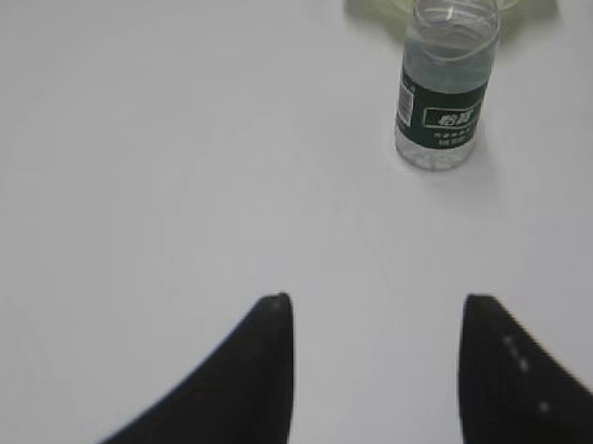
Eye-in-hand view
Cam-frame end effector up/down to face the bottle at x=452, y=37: up
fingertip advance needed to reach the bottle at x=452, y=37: 27.4 centimetres
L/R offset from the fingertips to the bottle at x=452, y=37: 4.8 centimetres right
